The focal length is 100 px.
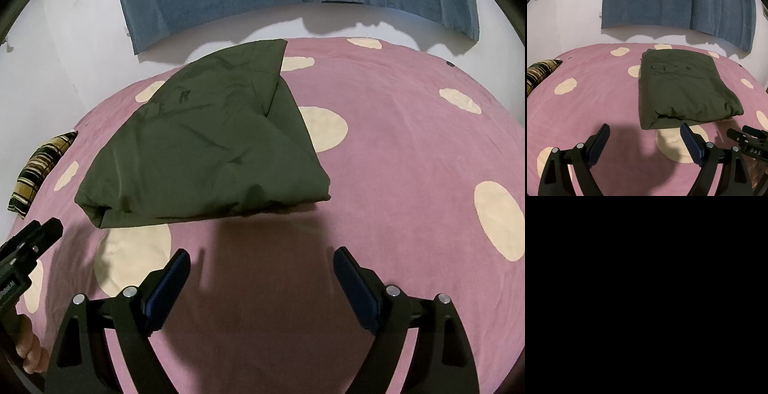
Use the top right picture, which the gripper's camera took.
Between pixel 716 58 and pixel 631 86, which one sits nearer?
pixel 631 86

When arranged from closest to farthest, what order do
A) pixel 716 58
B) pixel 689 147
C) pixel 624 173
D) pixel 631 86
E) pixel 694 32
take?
pixel 689 147, pixel 624 173, pixel 631 86, pixel 716 58, pixel 694 32

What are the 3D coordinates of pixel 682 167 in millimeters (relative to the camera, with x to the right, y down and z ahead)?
(56, 109, 125)

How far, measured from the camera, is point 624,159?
133mm

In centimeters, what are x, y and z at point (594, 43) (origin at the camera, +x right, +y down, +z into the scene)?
(-46.0, -47.4, 69.6)

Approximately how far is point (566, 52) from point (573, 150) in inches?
33.80

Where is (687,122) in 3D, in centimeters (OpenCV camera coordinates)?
(8.1, 5.0, 19.0)

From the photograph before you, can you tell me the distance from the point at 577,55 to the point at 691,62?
60.5 cm

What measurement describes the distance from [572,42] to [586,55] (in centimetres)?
51.1

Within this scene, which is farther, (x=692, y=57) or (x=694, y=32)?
(x=694, y=32)

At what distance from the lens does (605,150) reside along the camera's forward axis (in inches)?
5.54

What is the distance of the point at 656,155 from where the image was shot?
14.2 cm

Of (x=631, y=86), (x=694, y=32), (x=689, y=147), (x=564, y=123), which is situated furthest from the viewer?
(x=694, y=32)

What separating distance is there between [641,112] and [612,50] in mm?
413

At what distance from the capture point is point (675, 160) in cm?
13.4

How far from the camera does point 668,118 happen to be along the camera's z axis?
19.4cm

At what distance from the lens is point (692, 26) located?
0.54 m

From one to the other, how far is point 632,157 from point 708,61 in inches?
13.02

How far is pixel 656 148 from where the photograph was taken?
151 millimetres

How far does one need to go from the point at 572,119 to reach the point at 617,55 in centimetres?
35.0

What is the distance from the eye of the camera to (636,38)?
27.30 inches

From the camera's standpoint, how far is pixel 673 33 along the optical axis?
2.157ft

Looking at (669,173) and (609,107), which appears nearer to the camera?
(669,173)
